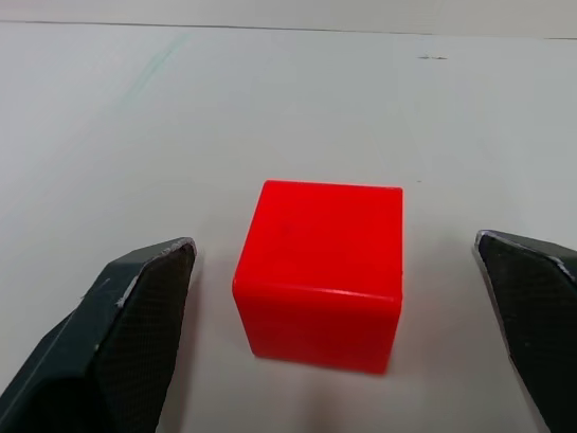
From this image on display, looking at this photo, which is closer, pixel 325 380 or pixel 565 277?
pixel 565 277

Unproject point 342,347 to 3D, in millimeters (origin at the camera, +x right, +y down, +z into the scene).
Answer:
(11, 27, 84)

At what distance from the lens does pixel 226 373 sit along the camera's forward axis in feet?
0.303

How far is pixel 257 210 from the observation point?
8.5cm

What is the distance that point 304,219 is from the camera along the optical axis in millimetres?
84

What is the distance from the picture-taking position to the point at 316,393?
0.088 meters

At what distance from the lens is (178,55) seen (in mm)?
189

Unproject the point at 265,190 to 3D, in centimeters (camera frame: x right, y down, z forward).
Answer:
(-0.5, -0.6, 8.8)

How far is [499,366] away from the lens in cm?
8.7

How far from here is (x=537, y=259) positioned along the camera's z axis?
7.4cm

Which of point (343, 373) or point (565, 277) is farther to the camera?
point (343, 373)

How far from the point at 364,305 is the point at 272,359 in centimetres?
3.2

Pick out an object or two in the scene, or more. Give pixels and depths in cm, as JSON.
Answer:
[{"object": "red block", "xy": [320, 273], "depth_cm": 7.5}]

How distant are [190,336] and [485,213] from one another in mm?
84

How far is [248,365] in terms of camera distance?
93 mm

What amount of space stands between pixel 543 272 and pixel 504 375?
0.027 metres

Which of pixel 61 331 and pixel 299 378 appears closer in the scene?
pixel 61 331
